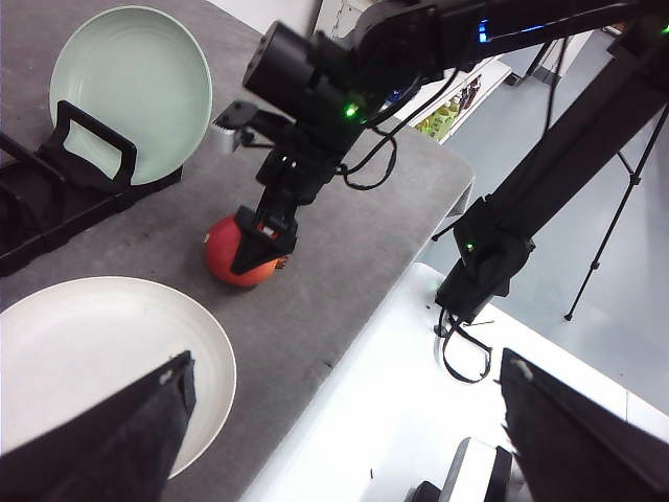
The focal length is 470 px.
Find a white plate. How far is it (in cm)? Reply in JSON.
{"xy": [133, 68], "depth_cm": 56.7}
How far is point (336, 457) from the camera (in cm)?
43.8
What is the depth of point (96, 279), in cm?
45.0
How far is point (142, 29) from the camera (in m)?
0.552
